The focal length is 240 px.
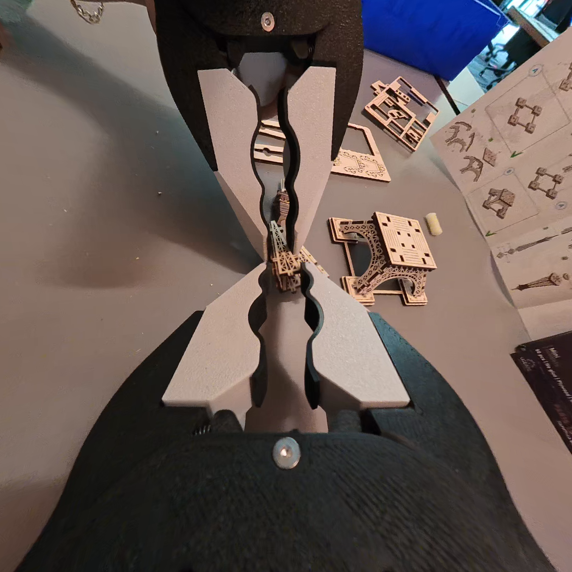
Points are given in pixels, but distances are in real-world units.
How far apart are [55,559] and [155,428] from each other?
0.072ft

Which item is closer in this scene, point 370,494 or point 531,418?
point 370,494

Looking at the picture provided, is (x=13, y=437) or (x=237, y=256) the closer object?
(x=13, y=437)

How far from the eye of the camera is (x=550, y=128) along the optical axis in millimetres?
261

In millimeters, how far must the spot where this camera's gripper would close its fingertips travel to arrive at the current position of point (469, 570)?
133

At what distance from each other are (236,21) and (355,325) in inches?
5.23

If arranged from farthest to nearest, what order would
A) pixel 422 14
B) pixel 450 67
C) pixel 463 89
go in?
pixel 463 89 → pixel 450 67 → pixel 422 14

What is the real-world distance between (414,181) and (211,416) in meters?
0.340

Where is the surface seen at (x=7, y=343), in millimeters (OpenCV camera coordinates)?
(-133, 28, 115)

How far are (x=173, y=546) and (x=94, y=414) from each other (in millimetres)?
109

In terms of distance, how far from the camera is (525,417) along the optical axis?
8.04 inches

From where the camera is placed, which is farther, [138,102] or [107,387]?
[138,102]

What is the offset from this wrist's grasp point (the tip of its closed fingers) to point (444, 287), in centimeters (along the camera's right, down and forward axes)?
(15.8, 1.6, 8.6)

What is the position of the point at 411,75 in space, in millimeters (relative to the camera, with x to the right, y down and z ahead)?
(234, -392, 447)

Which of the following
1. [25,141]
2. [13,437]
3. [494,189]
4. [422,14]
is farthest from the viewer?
[422,14]

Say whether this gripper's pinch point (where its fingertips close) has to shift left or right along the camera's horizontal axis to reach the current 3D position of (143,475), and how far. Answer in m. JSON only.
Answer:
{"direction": "left", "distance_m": 0.027}

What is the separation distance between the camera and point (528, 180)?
273mm

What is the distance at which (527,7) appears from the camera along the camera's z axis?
10.576ft

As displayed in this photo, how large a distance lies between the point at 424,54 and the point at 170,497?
2.236 ft

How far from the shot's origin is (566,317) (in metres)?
0.235

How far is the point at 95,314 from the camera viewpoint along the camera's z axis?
0.132m

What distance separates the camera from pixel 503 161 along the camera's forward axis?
292 mm

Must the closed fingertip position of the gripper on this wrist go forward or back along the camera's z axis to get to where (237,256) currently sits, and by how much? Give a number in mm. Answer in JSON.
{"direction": "forward", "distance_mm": 23}

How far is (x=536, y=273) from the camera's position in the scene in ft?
0.820

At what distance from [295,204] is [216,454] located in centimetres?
12.7

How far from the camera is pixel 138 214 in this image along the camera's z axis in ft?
0.535

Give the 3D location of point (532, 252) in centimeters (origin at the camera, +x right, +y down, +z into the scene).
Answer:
(26.4, -3.6, 25.7)
